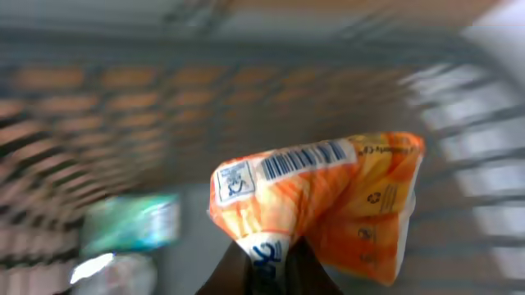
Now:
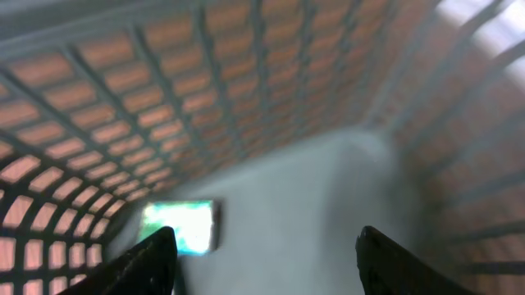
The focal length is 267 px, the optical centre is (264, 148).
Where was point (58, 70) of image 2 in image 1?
[130, 85]
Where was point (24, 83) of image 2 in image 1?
[94, 88]
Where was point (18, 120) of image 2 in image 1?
[60, 112]
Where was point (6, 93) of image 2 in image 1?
[71, 91]
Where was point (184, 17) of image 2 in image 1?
[250, 78]
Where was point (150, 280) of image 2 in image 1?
on the gripper
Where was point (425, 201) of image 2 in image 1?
hidden
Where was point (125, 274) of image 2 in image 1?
on the gripper
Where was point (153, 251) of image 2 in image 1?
on the gripper
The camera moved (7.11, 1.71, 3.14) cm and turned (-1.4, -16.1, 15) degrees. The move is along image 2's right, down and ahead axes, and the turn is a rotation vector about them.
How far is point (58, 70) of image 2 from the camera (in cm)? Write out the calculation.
Match in image 1: (130, 85)
Lens distortion: small
With the camera's turn undone = (130, 85) rotated by (1.4, 16.1, -15) degrees = (202, 109)
Shift in x = 202 - 58 = 144 px
Pixels from centre = 202 - 264 = -62 px
Depth = (focal length * move right - pixels from centre * move ahead) / shift = (267 * 7.11 - (-62) * 3.14) / 144 = (1898.37 - (-194.68)) / 144 = 2093.05 / 144 = 14.5 cm
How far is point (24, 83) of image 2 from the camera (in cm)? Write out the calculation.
Match in image 1: (94, 88)
Lens distortion: small
With the camera's turn undone = (94, 88) rotated by (1.4, 16.1, -15) degrees = (176, 121)
Shift in x = 176 - 24 = 152 px
Pixels from centre = 176 - 264 = -88 px
Depth = (focal length * move right - pixels from centre * move ahead) / shift = (267 * 7.11 - (-88) * 3.14) / 152 = (1898.37 - (-276.32)) / 152 = 2174.69 / 152 = 14.3 cm
